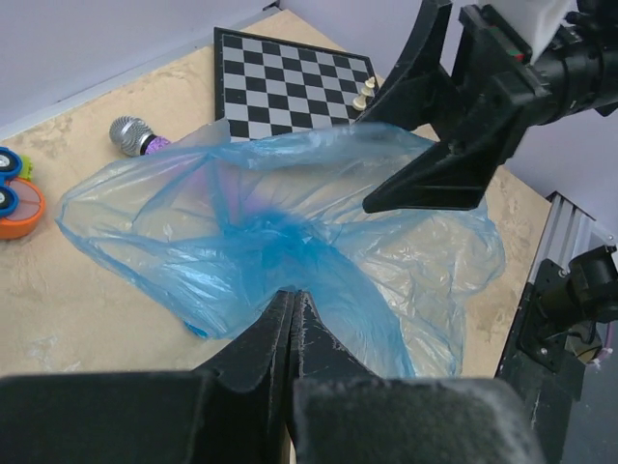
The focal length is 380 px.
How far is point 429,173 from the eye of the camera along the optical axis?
0.239 metres

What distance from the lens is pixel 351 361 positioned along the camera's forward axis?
8.2 centimetres

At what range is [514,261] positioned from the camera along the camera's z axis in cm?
64.7

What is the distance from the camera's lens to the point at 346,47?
0.825 m

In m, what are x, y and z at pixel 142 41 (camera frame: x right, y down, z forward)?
(-0.278, -0.312, 0.599)

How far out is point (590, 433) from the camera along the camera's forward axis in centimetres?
51.6

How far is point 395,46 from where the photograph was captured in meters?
0.767

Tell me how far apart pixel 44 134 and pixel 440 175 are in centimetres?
51.9

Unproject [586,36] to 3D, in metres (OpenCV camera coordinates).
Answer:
(0.168, -0.123, 0.231)

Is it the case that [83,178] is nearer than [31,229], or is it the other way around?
[31,229]

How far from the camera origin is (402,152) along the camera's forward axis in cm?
27.4

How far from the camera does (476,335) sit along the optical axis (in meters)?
0.548

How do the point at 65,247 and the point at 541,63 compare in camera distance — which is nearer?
the point at 541,63

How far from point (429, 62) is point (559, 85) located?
0.271ft

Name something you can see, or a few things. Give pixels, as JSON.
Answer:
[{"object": "film", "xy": [290, 253]}]

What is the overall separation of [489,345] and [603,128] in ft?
1.473

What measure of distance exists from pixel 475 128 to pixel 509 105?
0.081 feet
